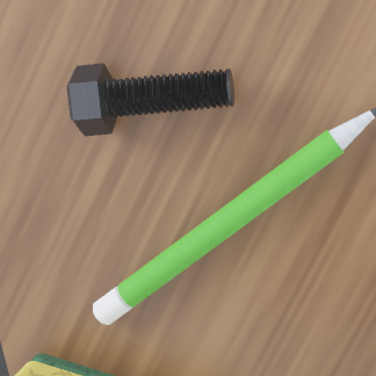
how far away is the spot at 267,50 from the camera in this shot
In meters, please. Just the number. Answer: 0.230
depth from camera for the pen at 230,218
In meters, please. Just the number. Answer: 0.230
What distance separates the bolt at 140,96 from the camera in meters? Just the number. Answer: 0.225
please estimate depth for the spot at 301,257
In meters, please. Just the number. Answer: 0.237
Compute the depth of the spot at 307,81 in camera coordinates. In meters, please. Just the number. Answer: 0.229
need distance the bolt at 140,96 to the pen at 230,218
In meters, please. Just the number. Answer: 0.046
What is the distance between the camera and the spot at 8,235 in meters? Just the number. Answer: 0.253
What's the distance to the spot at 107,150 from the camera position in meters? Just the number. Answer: 0.243
